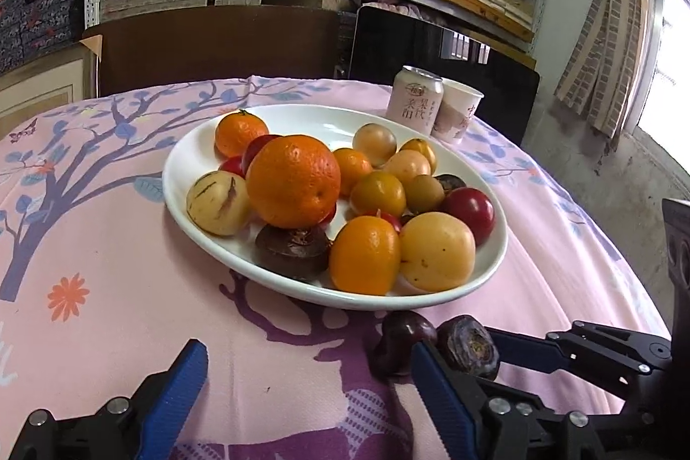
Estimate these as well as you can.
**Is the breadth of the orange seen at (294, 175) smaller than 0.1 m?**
Yes.

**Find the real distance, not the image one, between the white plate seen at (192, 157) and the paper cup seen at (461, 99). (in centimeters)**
It comes to 34.0 cm.

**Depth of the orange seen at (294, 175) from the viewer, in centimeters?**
13.4 cm.

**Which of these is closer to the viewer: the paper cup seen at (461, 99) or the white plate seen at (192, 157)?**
The white plate is in front.

